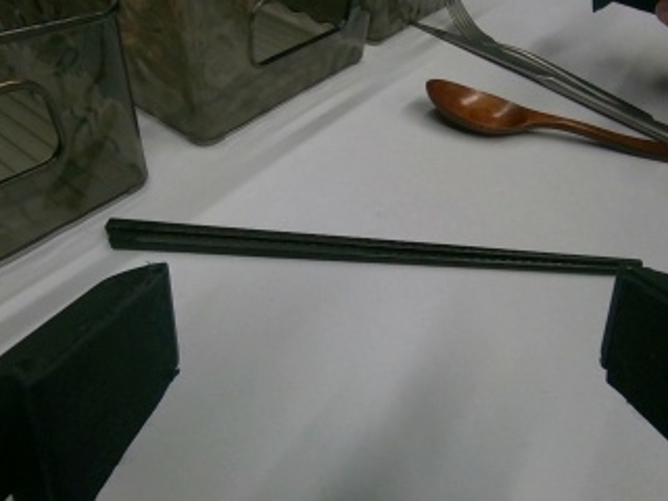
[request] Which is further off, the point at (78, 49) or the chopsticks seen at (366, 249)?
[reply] chopsticks seen at (366, 249)
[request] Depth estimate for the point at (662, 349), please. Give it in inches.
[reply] 2.8
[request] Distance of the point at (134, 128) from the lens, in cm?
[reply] 19.2
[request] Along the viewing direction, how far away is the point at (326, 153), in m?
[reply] 0.244
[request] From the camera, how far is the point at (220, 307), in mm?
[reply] 174
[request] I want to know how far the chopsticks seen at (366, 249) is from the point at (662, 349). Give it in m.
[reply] 0.135
